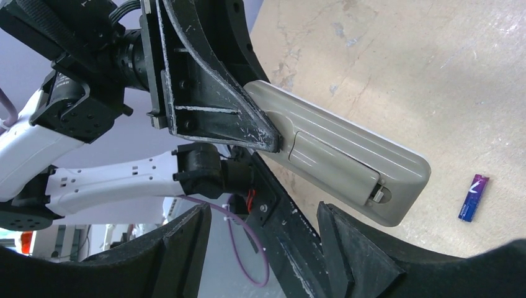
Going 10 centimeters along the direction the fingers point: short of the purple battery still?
no
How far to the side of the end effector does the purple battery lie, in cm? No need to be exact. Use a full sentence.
The off-center distance of the purple battery from the gripper centerline is 19 centimeters to the right.
